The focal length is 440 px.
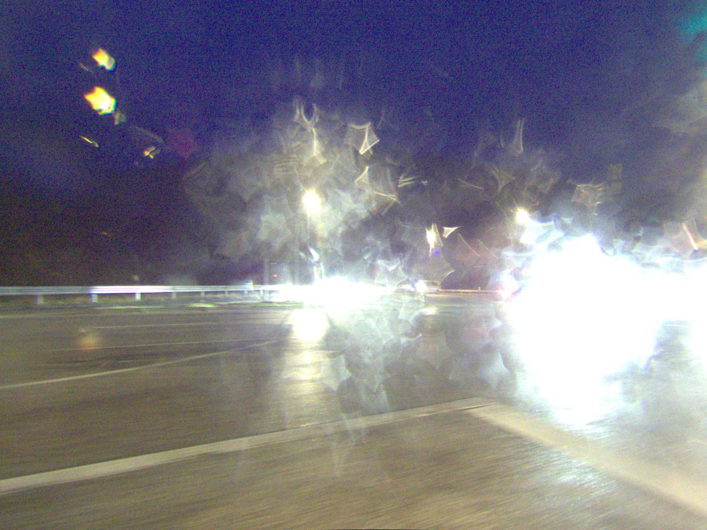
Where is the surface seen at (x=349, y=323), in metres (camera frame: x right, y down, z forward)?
(-0.10, 1.48, 11.41)

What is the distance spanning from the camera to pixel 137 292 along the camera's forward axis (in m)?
21.4

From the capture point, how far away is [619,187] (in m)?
19.3

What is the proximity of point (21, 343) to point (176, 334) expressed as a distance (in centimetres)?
250

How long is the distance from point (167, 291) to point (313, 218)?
41.3ft

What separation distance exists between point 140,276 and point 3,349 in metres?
19.2

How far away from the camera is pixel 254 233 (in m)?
18.6

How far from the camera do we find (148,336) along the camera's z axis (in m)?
8.83

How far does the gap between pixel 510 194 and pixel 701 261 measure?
18.1 meters

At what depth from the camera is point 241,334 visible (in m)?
9.56

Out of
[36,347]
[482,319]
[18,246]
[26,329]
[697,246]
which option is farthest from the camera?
[18,246]

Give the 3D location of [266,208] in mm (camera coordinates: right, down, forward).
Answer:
(-3707, -2315, 18885)

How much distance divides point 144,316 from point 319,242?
25.3 ft

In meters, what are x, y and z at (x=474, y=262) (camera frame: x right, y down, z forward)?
(9.54, -0.24, 33.81)

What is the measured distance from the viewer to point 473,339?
30.3 ft

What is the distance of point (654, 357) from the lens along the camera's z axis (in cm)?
767

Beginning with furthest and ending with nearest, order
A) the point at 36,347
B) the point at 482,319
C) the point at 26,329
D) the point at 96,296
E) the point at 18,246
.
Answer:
the point at 18,246 → the point at 96,296 → the point at 482,319 → the point at 26,329 → the point at 36,347

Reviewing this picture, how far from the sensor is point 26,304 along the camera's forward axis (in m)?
17.3

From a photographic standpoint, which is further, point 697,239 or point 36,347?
point 697,239

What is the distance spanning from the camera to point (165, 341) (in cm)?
852

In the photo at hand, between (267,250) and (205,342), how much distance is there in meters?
10.6

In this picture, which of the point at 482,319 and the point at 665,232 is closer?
the point at 482,319

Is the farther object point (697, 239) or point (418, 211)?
point (418, 211)
